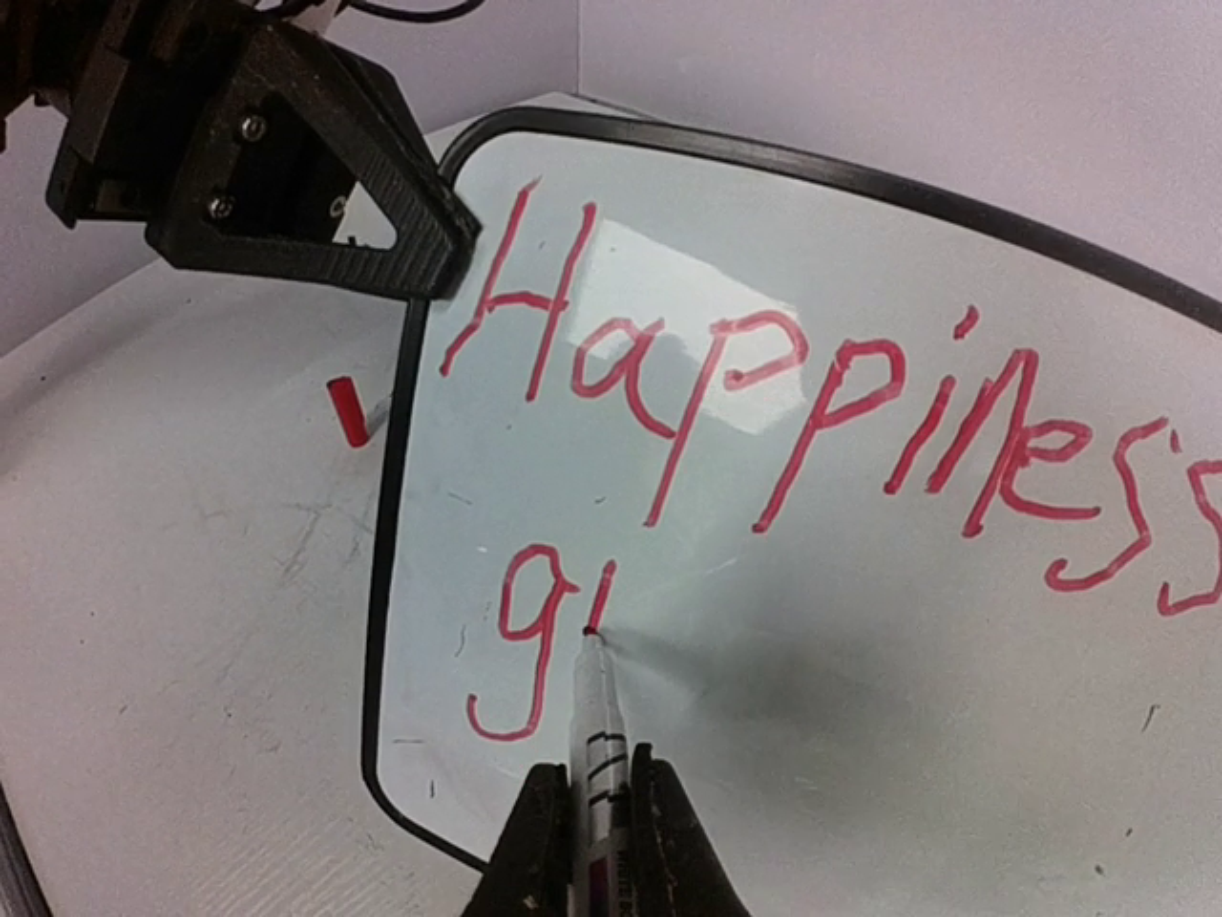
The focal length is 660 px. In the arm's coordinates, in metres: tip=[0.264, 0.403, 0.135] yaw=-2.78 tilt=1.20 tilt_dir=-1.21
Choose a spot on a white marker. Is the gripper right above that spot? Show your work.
White marker: pixel (600, 736)
Spot straight below the gripper: (600, 879)
Error right in the image ≈ -0.002 m
Error up in the image ≈ 0.009 m
Image right, in the arm's axes = (cos(yaw), sin(yaw)) = (cos(-2.78), sin(-2.78)) = (-0.935, -0.354)
Image up, in the arm's axes = (-sin(yaw), cos(yaw)) = (0.354, -0.935)
Move = error right · image right + error up · image up = -0.002 · (-0.935, -0.354) + 0.009 · (0.354, -0.935) = (0.005, -0.008) m
Goal = tip + move = (0.264, 0.403) + (0.005, -0.008) = (0.269, 0.395) m
Distance to move = √(0.005² + (-0.008)²) = 0.009 m
Lined up (within 0.02 m)? 0.009 < 0.02, so yes
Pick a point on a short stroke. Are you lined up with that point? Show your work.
Short stroke: pixel (602, 595)
Spot straight below the gripper: (600, 879)
Error right in the image ≈ -0.001 m
Error up in the image ≈ 0.048 m
Image right, in the arm's axes = (cos(yaw), sin(yaw)) = (cos(-2.78), sin(-2.78)) = (-0.935, -0.354)
Image up, in the arm's axes = (-sin(yaw), cos(yaw)) = (0.354, -0.935)
Move = error right · image right + error up · image up = -0.001 · (-0.935, -0.354) + 0.048 · (0.354, -0.935) = (0.018, -0.045) m
Goal = tip + move = (0.264, 0.403) + (0.018, -0.045) = (0.282, 0.358) m
Distance to move = √(0.018² + (-0.045)²) = 0.048 m
Lined up (within 0.02 m)? 0.048 ≥ 0.02, so no
